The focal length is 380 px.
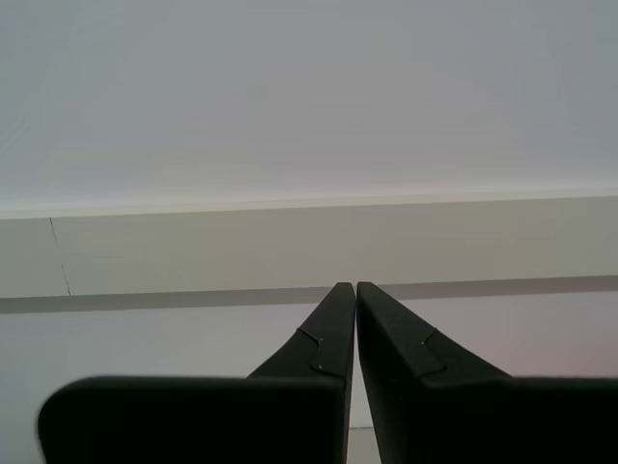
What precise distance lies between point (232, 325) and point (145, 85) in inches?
11.80

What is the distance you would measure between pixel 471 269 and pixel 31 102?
526 millimetres

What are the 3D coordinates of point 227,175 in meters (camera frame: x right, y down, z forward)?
(-0.093, -0.064, 0.434)

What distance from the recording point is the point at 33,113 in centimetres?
40.4

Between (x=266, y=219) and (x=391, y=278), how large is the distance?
16.3 centimetres

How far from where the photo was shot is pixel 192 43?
0.39 metres

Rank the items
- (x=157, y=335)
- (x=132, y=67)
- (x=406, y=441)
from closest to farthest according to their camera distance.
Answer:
1. (x=406, y=441)
2. (x=132, y=67)
3. (x=157, y=335)

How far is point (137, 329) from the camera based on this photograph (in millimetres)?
485

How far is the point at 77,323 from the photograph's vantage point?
479 mm

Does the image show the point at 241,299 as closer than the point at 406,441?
No

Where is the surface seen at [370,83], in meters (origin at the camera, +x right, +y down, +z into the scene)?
(0.067, -0.160, 0.411)

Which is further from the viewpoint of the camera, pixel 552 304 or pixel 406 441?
pixel 552 304

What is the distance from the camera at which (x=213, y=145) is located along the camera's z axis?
423 mm

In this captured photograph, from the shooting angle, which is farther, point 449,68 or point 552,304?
point 552,304

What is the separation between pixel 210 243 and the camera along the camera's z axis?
16.70 inches

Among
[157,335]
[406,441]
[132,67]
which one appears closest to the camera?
[406,441]

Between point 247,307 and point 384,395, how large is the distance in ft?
1.39

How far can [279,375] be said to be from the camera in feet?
0.18

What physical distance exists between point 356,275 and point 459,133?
20.1cm

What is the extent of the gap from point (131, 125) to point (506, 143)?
425 mm

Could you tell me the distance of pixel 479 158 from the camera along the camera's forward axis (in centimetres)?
44.3

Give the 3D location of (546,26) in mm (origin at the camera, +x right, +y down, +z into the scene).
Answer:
(253, -218, 401)

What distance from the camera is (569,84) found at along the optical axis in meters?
0.42
